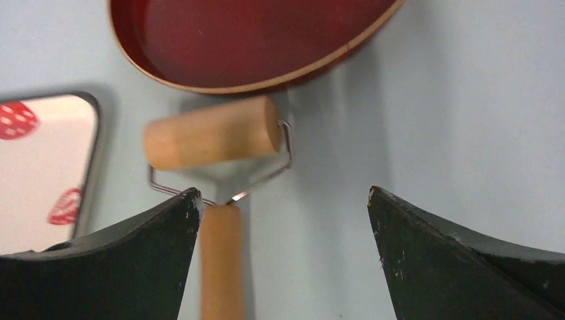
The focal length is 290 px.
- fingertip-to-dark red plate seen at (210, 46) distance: 6.8 inches
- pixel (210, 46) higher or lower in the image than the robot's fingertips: higher
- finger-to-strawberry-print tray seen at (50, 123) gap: 10.9 inches
